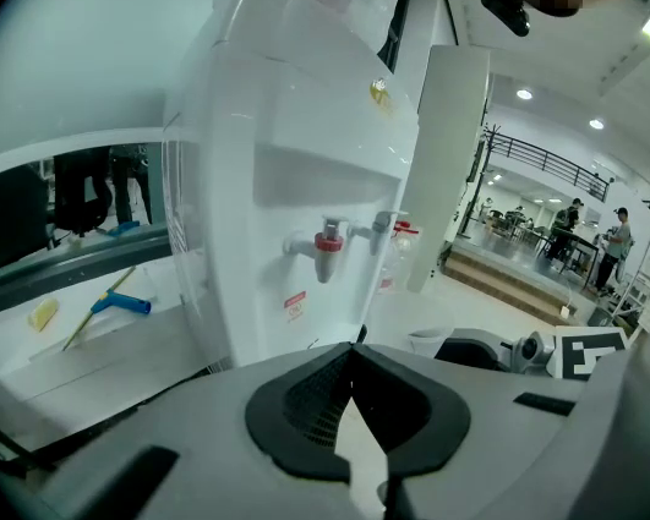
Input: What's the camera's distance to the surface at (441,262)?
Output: 181.4 cm
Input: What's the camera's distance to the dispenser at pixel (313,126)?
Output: 10.5 cm
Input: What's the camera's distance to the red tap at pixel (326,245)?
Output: 15.2 cm
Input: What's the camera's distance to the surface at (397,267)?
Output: 99.7 cm
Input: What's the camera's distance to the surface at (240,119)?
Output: 7.5 cm
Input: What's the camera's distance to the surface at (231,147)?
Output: 8.0 cm
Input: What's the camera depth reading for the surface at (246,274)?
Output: 12.4 cm
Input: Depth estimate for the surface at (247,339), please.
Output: 14.9 cm
